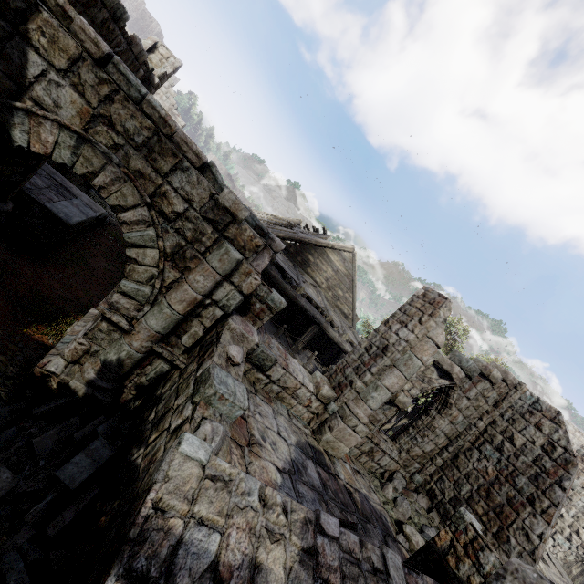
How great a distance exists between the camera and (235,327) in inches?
228

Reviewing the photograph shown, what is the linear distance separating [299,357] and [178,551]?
1275 centimetres

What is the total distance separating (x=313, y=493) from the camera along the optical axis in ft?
19.2

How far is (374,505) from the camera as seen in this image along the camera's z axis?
8094 mm

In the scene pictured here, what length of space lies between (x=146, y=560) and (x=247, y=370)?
218 inches

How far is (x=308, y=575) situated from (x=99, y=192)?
5.46 meters

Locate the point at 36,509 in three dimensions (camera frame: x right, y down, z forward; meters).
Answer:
(-3.32, 2.82, 3.79)

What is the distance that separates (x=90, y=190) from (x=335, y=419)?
59.3 feet

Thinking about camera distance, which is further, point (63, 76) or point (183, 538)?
point (63, 76)

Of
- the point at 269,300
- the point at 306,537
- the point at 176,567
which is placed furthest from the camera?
the point at 269,300

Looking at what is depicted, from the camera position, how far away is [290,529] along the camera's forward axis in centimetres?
282

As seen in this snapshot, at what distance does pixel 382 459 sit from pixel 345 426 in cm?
339

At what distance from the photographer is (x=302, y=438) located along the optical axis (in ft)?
24.6

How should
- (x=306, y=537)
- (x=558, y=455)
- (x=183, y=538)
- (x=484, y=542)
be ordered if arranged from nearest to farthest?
(x=183, y=538), (x=306, y=537), (x=484, y=542), (x=558, y=455)

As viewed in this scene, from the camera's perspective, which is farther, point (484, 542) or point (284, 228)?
point (284, 228)

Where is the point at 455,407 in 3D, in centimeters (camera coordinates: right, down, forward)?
(568, 400, 1012)

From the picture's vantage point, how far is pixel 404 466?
415 inches

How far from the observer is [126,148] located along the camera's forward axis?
4426mm

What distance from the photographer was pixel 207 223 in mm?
5070

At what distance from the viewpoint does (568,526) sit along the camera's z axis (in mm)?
14281

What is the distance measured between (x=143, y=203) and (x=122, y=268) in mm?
8670

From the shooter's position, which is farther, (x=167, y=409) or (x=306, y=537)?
(x=167, y=409)

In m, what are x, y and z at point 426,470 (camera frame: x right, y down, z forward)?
(4.89, 6.48, 10.60)
